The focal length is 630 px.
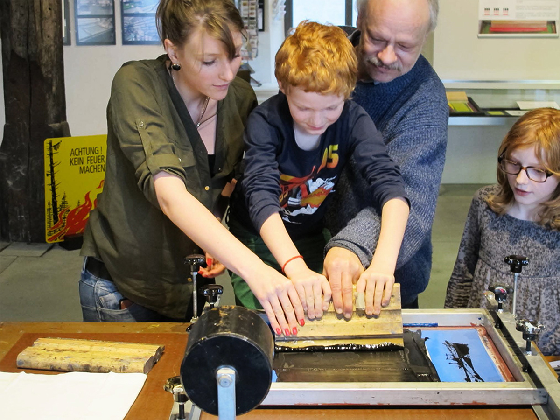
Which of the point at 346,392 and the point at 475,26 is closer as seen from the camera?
the point at 346,392

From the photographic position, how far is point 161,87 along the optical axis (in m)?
1.43

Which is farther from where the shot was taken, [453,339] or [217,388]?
[453,339]

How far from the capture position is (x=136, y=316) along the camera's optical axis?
1598mm

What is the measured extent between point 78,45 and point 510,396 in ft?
12.4

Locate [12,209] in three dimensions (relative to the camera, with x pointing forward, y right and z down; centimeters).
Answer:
(425, -180, 0)

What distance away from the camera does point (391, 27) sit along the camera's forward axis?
1.41 meters

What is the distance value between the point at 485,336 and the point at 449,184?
4.35 meters

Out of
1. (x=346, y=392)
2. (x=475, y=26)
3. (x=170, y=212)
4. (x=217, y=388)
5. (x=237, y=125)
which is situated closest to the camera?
(x=217, y=388)

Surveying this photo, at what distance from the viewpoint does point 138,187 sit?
1.45m

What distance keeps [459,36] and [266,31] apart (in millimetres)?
1567

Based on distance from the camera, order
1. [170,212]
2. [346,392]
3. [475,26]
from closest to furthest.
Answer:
1. [346,392]
2. [170,212]
3. [475,26]

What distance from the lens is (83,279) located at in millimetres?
1583

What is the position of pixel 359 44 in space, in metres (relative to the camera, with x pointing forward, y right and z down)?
(1.53, 0.19, -0.40)

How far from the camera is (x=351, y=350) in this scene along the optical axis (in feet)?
4.04

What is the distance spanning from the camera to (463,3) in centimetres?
495

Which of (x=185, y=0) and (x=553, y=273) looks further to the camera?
(x=553, y=273)

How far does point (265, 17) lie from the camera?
180 inches

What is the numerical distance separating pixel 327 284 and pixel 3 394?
653mm

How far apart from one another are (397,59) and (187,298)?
30.7 inches

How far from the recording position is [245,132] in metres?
1.50

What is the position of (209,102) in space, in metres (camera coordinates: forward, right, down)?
(1.54, -0.17, -0.26)

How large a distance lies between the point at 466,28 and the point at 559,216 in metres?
3.62
